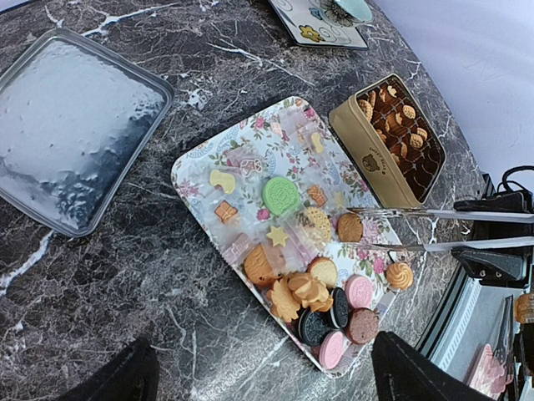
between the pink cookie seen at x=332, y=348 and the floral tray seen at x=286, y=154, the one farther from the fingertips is the floral tray.
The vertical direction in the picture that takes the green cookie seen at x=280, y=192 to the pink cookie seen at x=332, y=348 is down.
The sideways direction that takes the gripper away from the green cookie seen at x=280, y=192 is left.
